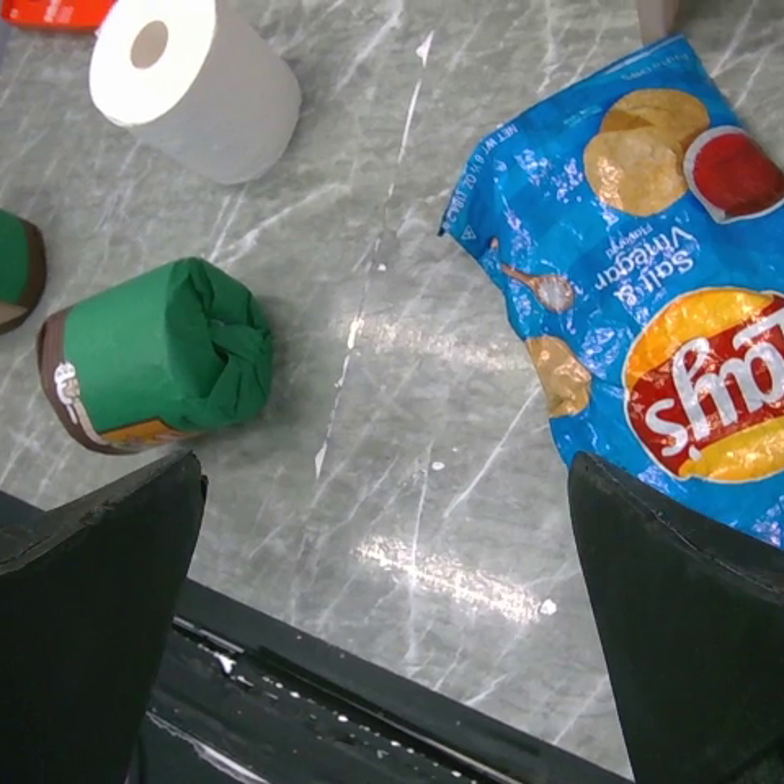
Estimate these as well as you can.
Input: Is a rightward sweep from the image centre the one that risks meeting the green-wrapped paper towel roll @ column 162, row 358?
Output: no
Input: If the gripper swept sideways toward the green-wrapped paper towel roll, which of its sides, left or right, would the gripper reach last, as seen from the camera?
Output: left
